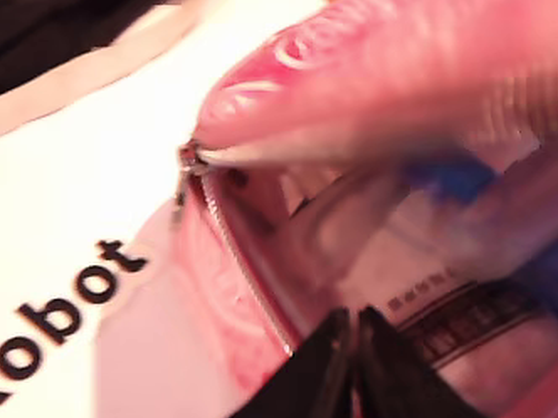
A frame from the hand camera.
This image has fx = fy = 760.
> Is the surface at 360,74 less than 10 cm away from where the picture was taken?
no
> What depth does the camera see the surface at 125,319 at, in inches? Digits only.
11
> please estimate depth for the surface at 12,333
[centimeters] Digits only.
27
